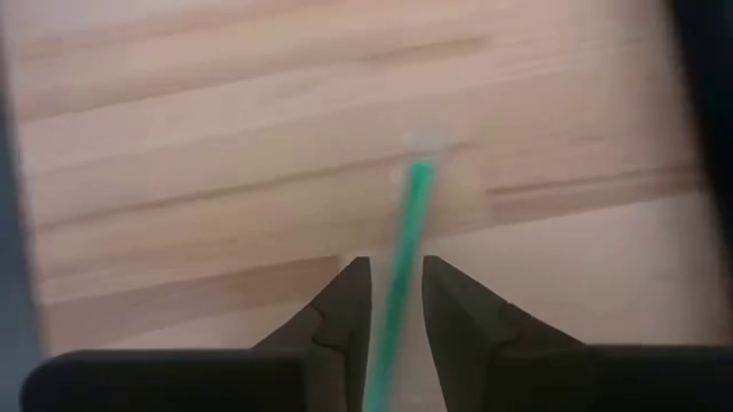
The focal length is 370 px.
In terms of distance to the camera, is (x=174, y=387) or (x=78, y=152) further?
(x=78, y=152)

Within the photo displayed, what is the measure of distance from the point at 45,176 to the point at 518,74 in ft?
0.56

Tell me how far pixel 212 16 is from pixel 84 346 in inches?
4.90

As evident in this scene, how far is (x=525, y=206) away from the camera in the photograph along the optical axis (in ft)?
0.39

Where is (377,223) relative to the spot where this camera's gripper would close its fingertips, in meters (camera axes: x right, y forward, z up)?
(-0.006, 0.014, 0.014)

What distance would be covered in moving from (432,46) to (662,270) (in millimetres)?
103

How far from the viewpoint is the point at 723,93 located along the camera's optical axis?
0.11m

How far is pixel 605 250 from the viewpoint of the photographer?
117 mm

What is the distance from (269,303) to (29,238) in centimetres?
9.1

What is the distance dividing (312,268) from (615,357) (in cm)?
9.8

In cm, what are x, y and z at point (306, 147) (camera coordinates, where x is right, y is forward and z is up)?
(-1.9, 12.6, 2.1)

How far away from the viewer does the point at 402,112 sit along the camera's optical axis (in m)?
0.12

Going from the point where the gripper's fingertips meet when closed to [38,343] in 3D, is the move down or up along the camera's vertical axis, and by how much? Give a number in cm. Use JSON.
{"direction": "down", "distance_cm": 2.9}

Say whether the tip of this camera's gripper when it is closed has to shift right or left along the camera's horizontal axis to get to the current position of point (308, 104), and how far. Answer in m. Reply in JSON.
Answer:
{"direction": "left", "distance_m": 0.029}

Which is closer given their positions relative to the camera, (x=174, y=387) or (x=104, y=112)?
(x=174, y=387)

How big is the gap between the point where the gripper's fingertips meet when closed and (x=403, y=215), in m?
0.02

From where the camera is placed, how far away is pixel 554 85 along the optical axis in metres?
0.12

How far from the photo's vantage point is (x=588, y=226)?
0.12 m

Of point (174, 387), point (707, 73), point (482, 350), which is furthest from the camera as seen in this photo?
point (707, 73)

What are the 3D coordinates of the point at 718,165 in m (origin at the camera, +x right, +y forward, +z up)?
(0.107, 0.111, 0.013)

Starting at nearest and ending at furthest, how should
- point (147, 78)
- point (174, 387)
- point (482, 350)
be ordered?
point (174, 387)
point (482, 350)
point (147, 78)

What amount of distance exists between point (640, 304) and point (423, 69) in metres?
0.10

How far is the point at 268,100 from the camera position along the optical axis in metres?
0.13

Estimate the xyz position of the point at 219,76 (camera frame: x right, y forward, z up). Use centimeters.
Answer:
(-5.1, 12.9, 4.7)

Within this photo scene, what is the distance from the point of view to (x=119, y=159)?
0.13 meters

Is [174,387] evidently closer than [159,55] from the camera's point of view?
Yes

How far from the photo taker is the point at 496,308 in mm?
72
